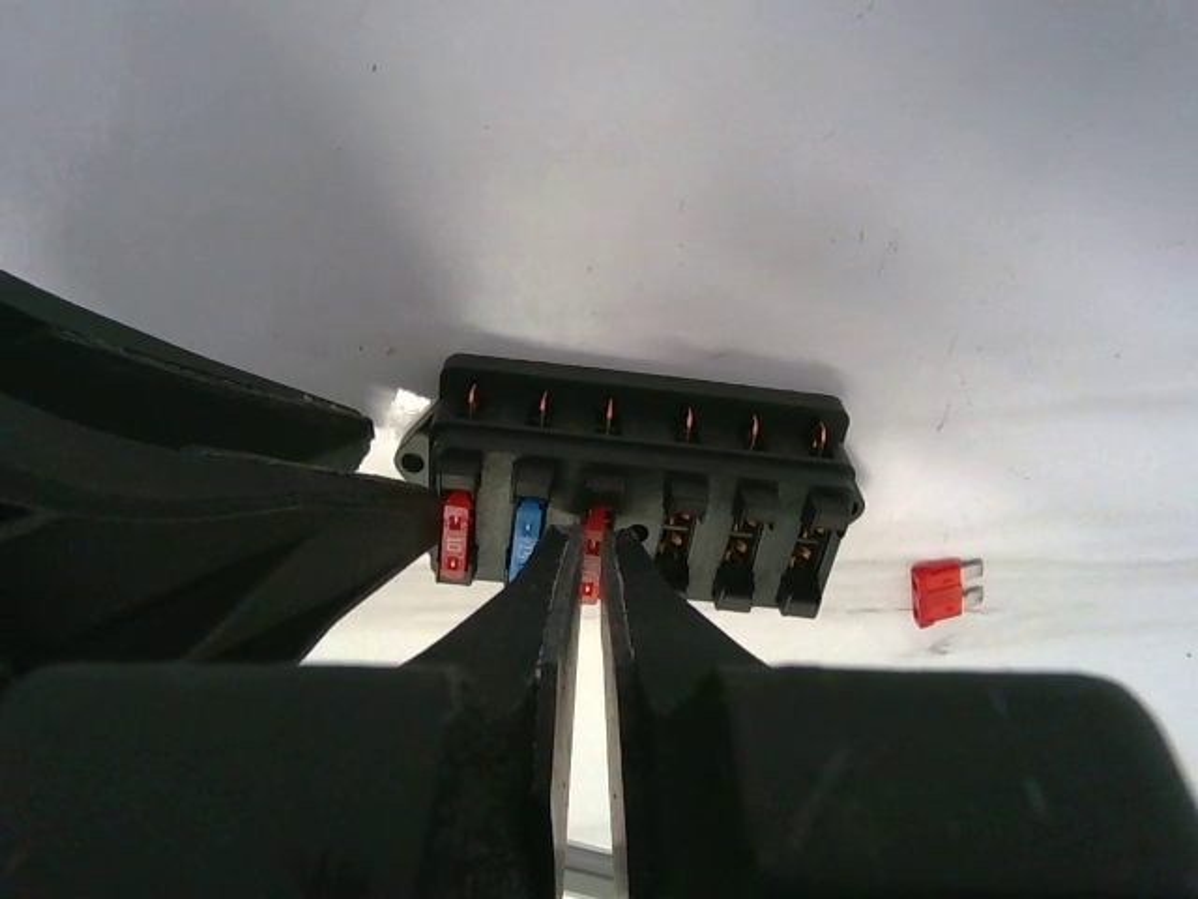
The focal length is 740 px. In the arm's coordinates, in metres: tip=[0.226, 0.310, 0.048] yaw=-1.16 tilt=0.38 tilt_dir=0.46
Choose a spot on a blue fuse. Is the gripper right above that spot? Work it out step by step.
Blue fuse: at (530, 514)
Where the gripper would land: (576, 543)
Offset right in the picture ≈ -0.008 m
Offset up in the picture ≈ 0.008 m
Picture right, in the arm's axes = (cos(yaw), sin(yaw)) = (cos(-1.16), sin(-1.16)) = (0.399, -0.917)
Picture up, in the arm's axes = (-sin(yaw), cos(yaw)) = (0.917, 0.399)
Move = offset right × picture right + offset up × picture up = -0.008 × (0.399, -0.917) + 0.008 × (0.917, 0.399) = (0.004, 0.011) m
Goal = tip + move = (0.226, 0.310) + (0.004, 0.011) = (0.230, 0.321) m
Distance to move = √(0.004² + 0.011²) = 0.012 m
Lined up (within 0.02 m)? 0.012 < 0.02, so yes
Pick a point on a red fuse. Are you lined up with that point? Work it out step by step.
Red fuse: at (942, 590)
Where the gripper would land: (576, 543)
Offset right in the picture ≈ 0.094 m
Offset up in the picture ≈ -0.039 m
Picture right, in the arm's axes = (cos(yaw), sin(yaw)) = (cos(-1.16), sin(-1.16)) = (0.399, -0.917)
Picture up, in the arm's axes = (-sin(yaw), cos(yaw)) = (0.917, 0.399)
Move = offset right × picture right + offset up × picture up = 0.094 × (0.399, -0.917) + (-0.039) × (0.917, 0.399) = (0.002, -0.102) m
Goal = tip + move = (0.226, 0.310) + (0.002, -0.102) = (0.228, 0.208) m
Distance to move = √(0.002² + (-0.102)²) = 0.102 m
Lined up (within 0.02 m)? 0.102 ≥ 0.02, so no
